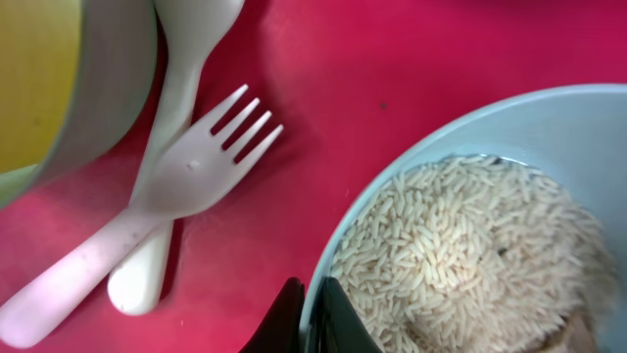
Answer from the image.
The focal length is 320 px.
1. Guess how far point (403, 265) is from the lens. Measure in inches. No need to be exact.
4 inches.
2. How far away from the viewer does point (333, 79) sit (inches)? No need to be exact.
4 inches.
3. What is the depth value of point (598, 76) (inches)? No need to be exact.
4 inches.
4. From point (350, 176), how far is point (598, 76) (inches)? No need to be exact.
3 inches.
